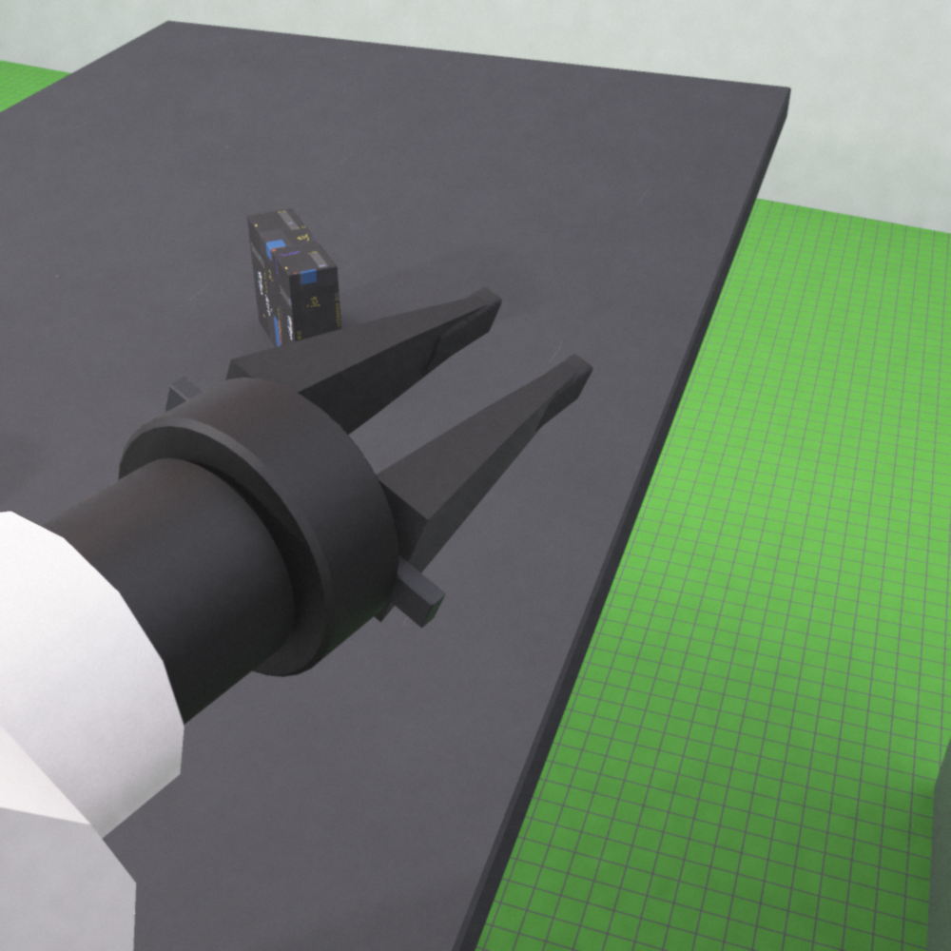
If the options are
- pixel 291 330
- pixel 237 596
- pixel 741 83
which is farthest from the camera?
pixel 741 83

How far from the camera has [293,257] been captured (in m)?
0.701

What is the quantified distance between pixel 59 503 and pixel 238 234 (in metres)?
0.320

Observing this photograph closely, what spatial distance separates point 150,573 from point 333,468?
5.0cm

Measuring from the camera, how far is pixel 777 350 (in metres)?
2.476

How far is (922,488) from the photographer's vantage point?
210.5 cm

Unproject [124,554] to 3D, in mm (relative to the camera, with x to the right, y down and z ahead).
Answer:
(-73, 17, 260)

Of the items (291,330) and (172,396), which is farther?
(291,330)

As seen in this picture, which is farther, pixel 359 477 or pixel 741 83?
pixel 741 83

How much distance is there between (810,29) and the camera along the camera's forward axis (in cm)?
280.7

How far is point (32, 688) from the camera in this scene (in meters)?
0.228

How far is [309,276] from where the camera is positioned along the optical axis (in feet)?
2.261

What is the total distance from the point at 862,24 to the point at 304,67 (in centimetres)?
195.9

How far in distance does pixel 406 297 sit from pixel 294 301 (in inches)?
5.35

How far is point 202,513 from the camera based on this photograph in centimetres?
27.5

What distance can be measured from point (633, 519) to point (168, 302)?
0.347 meters

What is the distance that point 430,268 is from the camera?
85.0 cm

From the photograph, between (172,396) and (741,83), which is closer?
(172,396)

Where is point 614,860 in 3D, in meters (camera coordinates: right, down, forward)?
(0.168, 0.463, 1.499)

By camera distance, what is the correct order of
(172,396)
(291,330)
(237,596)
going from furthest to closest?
(291,330), (172,396), (237,596)

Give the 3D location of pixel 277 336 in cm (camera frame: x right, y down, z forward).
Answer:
(-11.9, -8.4, 74.8)

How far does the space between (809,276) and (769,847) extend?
61.31 inches

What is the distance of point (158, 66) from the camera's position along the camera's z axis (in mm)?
1193
